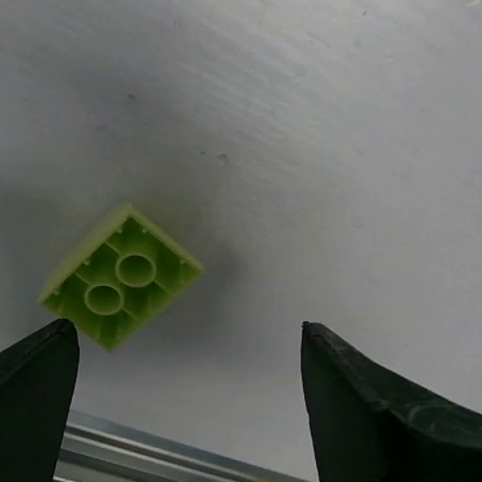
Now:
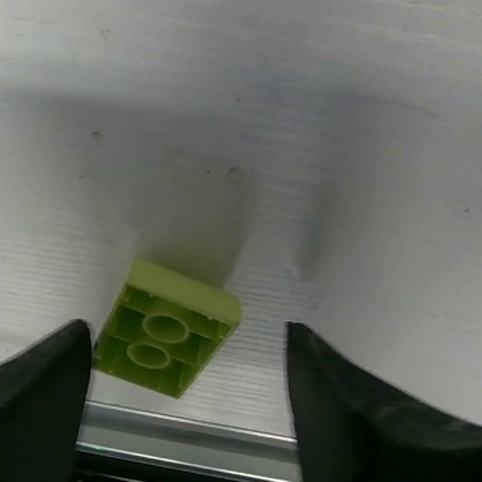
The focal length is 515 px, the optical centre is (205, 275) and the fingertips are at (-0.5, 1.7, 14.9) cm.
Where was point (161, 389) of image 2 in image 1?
[98, 339]
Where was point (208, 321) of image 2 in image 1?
[176, 266]
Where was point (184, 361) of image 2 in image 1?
[127, 310]
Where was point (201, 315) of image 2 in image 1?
[175, 258]
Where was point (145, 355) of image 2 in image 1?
[96, 300]
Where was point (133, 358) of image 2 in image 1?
[87, 302]
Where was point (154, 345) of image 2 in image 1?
[115, 287]
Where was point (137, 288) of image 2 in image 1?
[137, 221]
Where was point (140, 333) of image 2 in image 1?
[105, 274]
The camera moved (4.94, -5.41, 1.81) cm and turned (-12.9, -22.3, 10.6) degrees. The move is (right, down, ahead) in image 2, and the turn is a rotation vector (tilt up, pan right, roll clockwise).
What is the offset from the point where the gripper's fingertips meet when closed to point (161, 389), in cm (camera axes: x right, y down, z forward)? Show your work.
Match in image 1: (98, 339)
Lens distortion: small
Corrected for the turn = (98, 339) rotated by (12.9, 22.3, -10.6) degrees = (303, 221)
Disparity in y = 221 - 389 = -168 px
Pixels from centre = 221 - 275 = -54 px
Depth = (focal length * move down - pixels from centre * move ahead) / disparity = (515 * (-5.41) - (-54) * 1.81) / (-168) = (-2786.15 - (-97.74)) / (-168) = -2688.41 / (-168) = 16.0 cm
Right of the camera = (x - centre x) * depth / focal length = (161 - 205) * 16.0 / 515 = -1.4 cm
Down from the camera = (y - centre y) * depth / focal length = (389 - 275) * 16.0 / 515 = 3.5 cm
Offset = (right, down, depth) - fingertips = (-1.4, 3.5, 16.0) - (-0.5, 1.7, 14.9) = (-0.9, 1.8, 1.1) cm
Would the fingertips close on that exact spot? no
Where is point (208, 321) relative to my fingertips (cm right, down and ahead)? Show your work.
Match in image 1: (176, 266)
Lens distortion: small
Corrected for the turn = (176, 266) rotated by (12.9, 22.3, -10.6) degrees = (372, 129)
Disparity in y = 129 - 321 = -192 px
Pixels from centre = 129 - 275 = -146 px
Depth = (focal length * move down - pixels from centre * move ahead) / disparity = (515 * (-5.41) - (-146) * 1.81) / (-192) = (-2786.15 - (-264.26)) / (-192) = -2521.89 / (-192) = 13.1 cm
Right of the camera = (x - centre x) * depth / focal length = (208 - 205) * 13.1 / 515 = 0.1 cm
Down from the camera = (y - centre y) * depth / focal length = (321 - 275) * 13.1 / 515 = 1.2 cm
Offset = (right, down, depth) - fingertips = (0.1, 1.2, 13.1) - (-0.5, 1.7, 14.9) = (0.6, -0.5, -1.8) cm
Would the fingertips close on that exact spot? maybe
